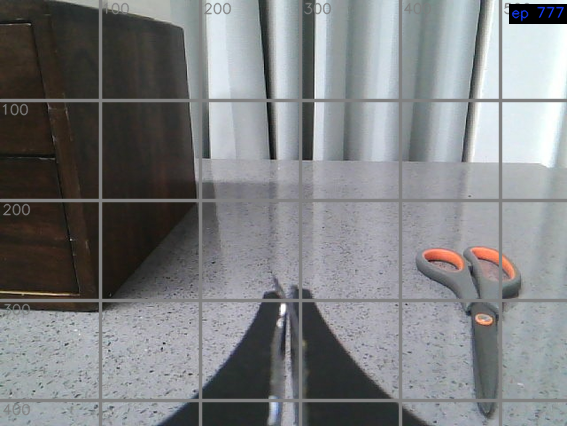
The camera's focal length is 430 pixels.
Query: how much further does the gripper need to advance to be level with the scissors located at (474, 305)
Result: 16.3 centimeters
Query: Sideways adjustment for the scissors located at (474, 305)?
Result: Right 13.4 centimeters
